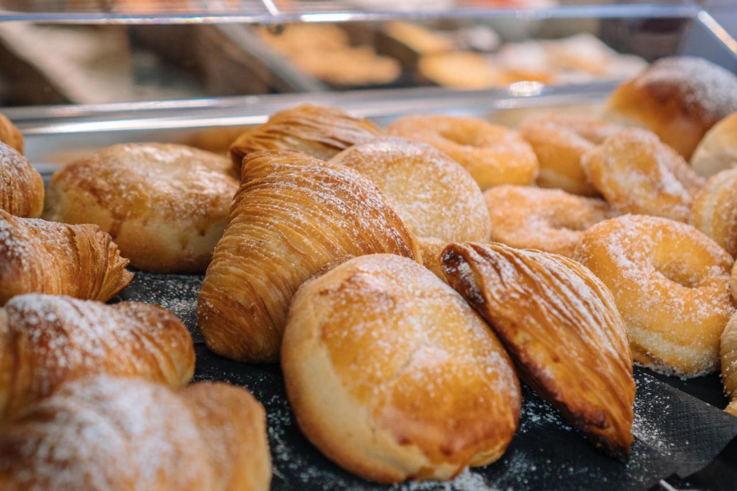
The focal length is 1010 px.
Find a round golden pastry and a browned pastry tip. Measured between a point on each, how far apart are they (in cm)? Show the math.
Round golden pastry: at (397, 373), depth ≈ 37.7 cm
Browned pastry tip: at (288, 246), depth ≈ 42.8 cm
Offset in the image plane ≈ 6.5 cm
Depth offset = 42.8 - 37.7 = 5.1 cm
Straight-line distance = √(offset in the image plane² + depth offset²) = √(6.5² + 5.1²) = 8.3 cm
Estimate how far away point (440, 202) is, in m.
0.50
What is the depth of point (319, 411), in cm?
38.3
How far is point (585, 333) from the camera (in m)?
0.41
